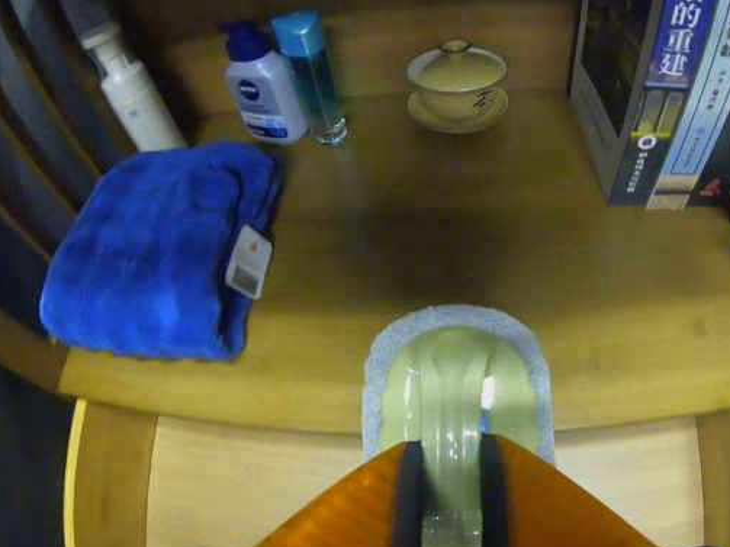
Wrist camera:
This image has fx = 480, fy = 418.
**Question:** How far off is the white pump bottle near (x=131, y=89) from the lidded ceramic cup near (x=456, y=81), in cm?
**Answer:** 29.0 cm

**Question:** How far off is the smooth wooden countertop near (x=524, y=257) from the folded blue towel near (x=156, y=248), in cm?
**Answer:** 25.5 cm

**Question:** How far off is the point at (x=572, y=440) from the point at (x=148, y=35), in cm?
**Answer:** 60.4 cm

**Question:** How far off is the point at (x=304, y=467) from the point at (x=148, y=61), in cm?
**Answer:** 49.5 cm

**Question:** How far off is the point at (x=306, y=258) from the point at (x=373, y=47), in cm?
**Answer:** 24.9 cm

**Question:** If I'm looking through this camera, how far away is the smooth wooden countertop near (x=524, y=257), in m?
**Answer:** 0.317 m

